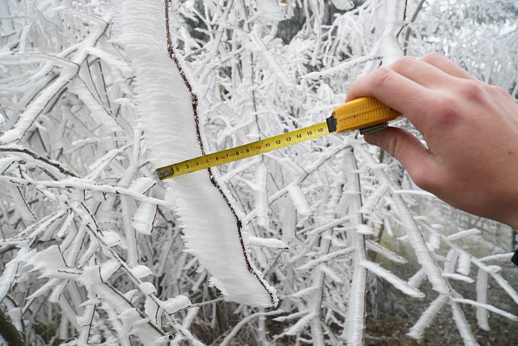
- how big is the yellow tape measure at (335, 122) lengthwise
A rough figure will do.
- 23 centimetres.
